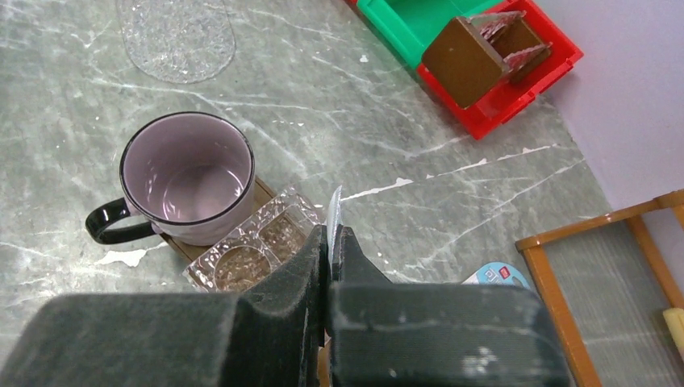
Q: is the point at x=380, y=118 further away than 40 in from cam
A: no
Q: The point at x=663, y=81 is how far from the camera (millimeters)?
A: 394 mm
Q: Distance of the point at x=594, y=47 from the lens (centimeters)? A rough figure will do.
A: 45 cm
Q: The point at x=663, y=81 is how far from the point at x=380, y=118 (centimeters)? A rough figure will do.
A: 32 cm
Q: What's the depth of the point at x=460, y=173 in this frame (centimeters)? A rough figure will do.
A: 43 cm
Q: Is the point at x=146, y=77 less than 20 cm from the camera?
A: no
